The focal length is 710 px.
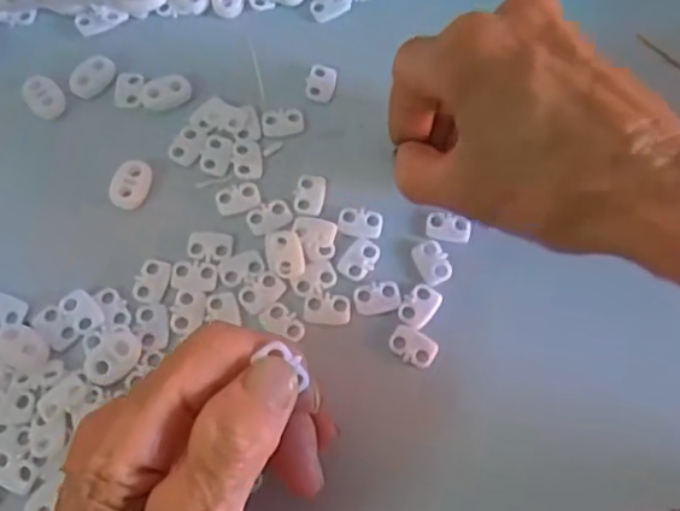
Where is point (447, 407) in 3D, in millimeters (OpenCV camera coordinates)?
(41, 58, 270)

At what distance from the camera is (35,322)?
277mm

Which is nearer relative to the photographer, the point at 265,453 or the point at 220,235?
the point at 265,453

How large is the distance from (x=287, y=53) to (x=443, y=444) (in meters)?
0.188

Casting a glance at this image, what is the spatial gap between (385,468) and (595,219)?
0.121 metres

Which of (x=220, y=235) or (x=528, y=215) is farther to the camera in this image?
(x=220, y=235)

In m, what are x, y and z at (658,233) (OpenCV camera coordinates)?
(0.090, -0.006, 0.201)

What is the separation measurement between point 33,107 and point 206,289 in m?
0.114

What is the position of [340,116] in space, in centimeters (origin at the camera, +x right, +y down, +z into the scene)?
(0.0, -6.2, 31.8)

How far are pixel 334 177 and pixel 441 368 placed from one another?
9.3cm

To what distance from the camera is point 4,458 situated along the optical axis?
0.255m

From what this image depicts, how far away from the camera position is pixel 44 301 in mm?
282

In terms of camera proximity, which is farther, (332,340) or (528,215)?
(332,340)

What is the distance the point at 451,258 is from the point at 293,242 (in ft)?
0.211

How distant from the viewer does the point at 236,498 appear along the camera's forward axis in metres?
0.191

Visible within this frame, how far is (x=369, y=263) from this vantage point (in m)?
0.290

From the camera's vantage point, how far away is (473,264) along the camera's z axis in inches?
11.30

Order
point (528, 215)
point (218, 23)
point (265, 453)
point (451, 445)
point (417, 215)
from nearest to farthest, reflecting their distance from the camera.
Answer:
point (265, 453), point (528, 215), point (451, 445), point (417, 215), point (218, 23)

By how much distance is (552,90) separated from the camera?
21.5 centimetres

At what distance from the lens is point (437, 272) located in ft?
0.944

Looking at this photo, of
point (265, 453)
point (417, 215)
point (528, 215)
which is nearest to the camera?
point (265, 453)

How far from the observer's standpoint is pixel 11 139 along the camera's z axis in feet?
0.998

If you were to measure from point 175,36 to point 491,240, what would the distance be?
175 millimetres
